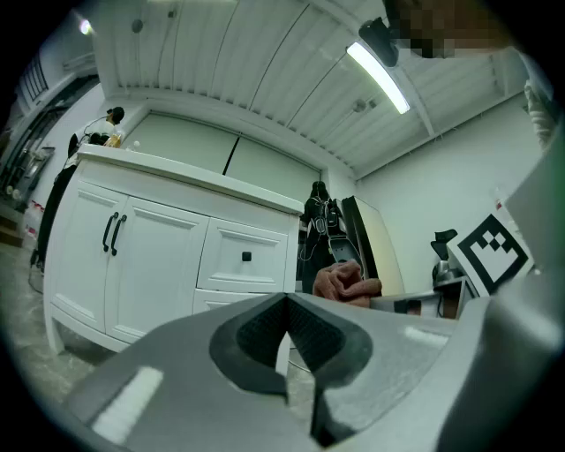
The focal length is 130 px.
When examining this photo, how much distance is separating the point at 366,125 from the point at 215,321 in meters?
2.807

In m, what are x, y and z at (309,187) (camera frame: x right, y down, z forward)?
(0.482, -0.713, 2.363)

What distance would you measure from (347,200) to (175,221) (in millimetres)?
2248

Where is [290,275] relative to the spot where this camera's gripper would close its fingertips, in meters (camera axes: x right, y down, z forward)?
(0.018, 0.137, 0.380)

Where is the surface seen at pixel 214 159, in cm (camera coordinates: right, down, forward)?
(-98.4, -95.7, 165.7)

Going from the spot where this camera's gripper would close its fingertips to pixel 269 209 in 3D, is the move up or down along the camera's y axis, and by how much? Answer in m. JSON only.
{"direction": "up", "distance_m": 0.119}

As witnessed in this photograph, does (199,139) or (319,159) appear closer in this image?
(199,139)

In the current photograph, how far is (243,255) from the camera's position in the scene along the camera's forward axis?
41.5 cm

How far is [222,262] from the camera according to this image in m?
0.393

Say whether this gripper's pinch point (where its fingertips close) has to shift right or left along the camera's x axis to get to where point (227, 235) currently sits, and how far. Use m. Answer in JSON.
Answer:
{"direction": "left", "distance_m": 0.191}

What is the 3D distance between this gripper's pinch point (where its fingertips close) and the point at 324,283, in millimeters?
38

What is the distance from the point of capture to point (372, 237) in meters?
1.707

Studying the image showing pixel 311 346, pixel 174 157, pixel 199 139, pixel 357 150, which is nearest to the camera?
pixel 311 346

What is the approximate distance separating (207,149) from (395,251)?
3479 mm

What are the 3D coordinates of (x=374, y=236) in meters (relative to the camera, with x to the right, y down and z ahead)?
(1.378, 0.148, 1.771)

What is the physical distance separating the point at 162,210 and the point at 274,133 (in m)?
2.233

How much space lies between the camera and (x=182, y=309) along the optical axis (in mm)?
293

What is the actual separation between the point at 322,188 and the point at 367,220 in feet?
3.048

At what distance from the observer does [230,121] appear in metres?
1.748

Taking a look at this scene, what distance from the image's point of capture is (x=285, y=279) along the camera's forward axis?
479mm

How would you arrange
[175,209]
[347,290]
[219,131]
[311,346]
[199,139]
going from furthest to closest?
[219,131]
[199,139]
[175,209]
[347,290]
[311,346]

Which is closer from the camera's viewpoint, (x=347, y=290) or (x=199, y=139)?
(x=347, y=290)

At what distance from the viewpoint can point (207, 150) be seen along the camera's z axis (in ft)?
5.362

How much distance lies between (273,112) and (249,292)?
2.569 metres

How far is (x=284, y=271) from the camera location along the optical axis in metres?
0.485

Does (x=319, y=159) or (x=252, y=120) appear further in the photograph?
(x=319, y=159)

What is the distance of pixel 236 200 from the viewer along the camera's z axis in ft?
1.510
